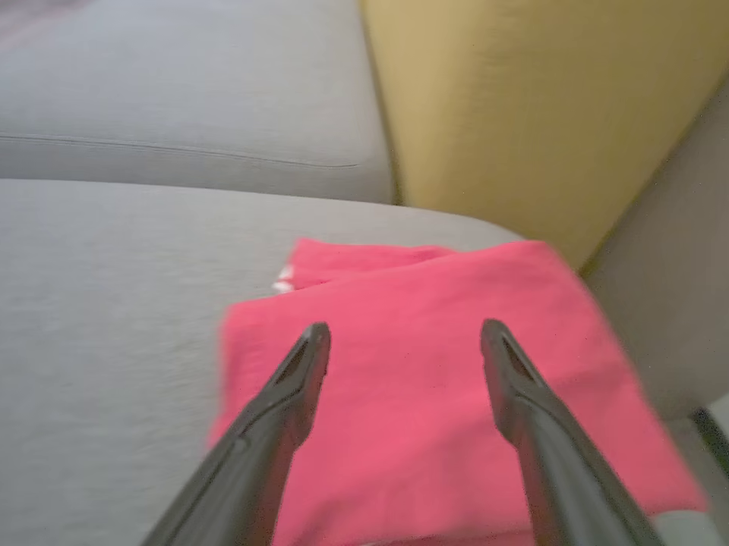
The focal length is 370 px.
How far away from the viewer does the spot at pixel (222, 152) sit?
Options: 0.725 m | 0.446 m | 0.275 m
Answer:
0.446 m
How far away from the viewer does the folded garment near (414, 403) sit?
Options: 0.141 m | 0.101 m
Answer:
0.141 m
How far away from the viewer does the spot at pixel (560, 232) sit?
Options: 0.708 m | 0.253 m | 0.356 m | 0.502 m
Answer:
0.502 m
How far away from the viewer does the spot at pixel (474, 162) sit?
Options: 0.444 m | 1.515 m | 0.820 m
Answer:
0.444 m
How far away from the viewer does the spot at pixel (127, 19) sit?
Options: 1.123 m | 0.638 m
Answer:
0.638 m
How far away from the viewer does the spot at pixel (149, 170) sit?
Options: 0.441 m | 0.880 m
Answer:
0.441 m
